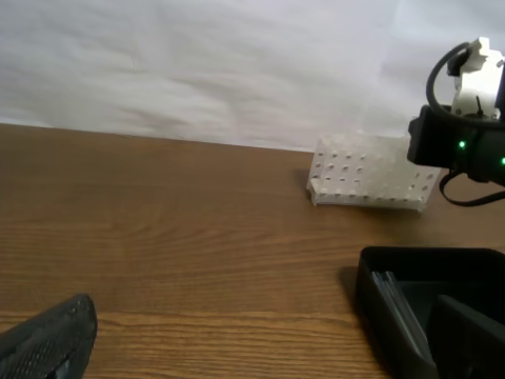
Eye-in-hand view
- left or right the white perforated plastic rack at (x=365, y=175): Right.
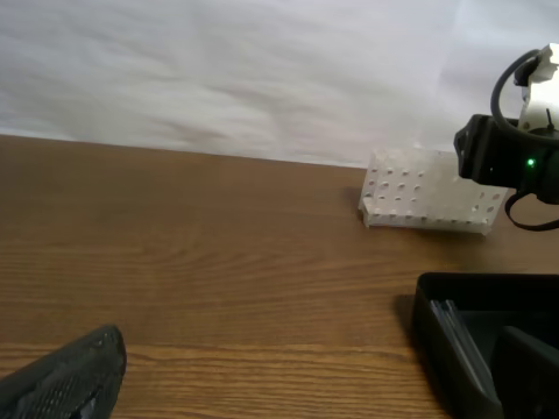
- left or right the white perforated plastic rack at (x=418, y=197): Right.
